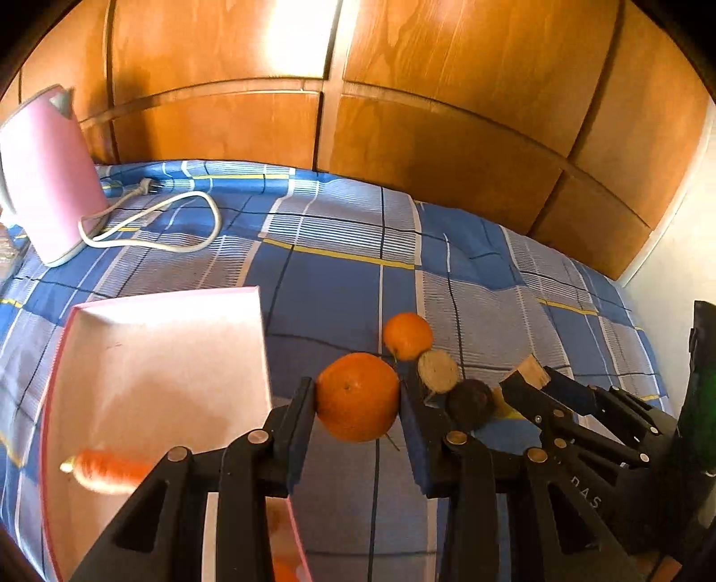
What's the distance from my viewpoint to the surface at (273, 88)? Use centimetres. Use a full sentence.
From the viewpoint of this photo, the surface at (273, 88) is 26.6 centimetres away.
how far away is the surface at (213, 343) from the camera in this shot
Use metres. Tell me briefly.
The depth of the surface at (213, 343) is 0.193 metres.
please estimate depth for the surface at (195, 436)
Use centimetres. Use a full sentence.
The surface at (195, 436) has a depth from the camera of 14.8 centimetres.
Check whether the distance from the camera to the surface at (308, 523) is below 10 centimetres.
nope
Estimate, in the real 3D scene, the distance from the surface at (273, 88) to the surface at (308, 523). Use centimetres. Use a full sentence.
In the real scene, the surface at (273, 88) and the surface at (308, 523) are separated by 45.6 centimetres, point to point.
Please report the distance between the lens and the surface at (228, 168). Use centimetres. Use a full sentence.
The surface at (228, 168) lies at roughly 33.8 centimetres from the camera.
